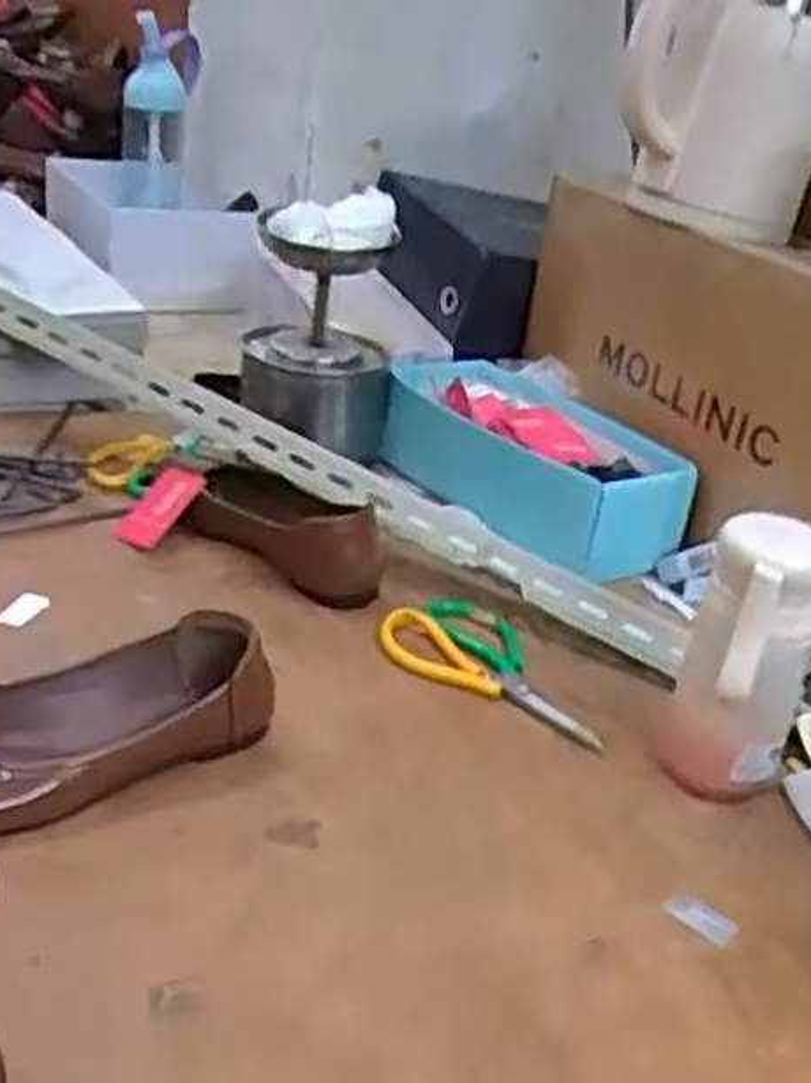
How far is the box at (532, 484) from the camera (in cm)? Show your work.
Edges: (389, 392), (683, 539)
Real size: about 30.2 cm
Apparent size = sqrt((683 - 389)^2 + (539 - 392)^2) = 329 px
Focal length: about 1200 px
Depth = focal length * real size / apparent size = 1200 * 30.2 / 329 = 110.2 cm
